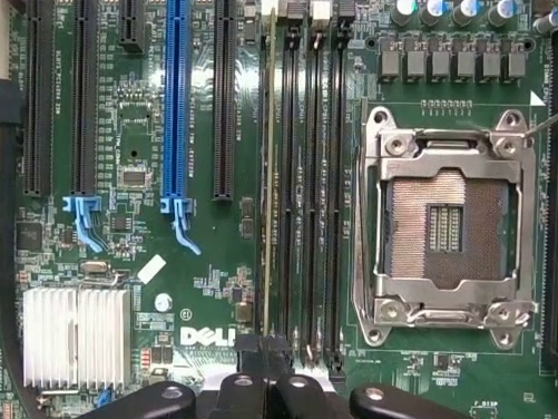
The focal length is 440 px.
<question>If this photo were rotated 180 degrees, which would then sit nearer the bottom edge, the CPU socket or the silver heatsink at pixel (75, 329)?</question>
<answer>the CPU socket</answer>
<question>If the gripper ignored the item closer to the image's top edge, which of the silver heatsink or the CPU socket would it pick?</question>
<answer>the silver heatsink</answer>
<question>With image x growing to the right, if the target is the CPU socket and the gripper is at the silver heatsink, is the error (target x minus gripper x) positive or negative?</question>
<answer>positive</answer>
<question>If this photo were printed on thin paper and viewed from the printed side, on which side would the silver heatsink be: right or left?</question>
<answer>left</answer>
<question>If you stood beside the camera facing the same way as the lens, which side is the CPU socket on, right or left?</question>
<answer>right</answer>
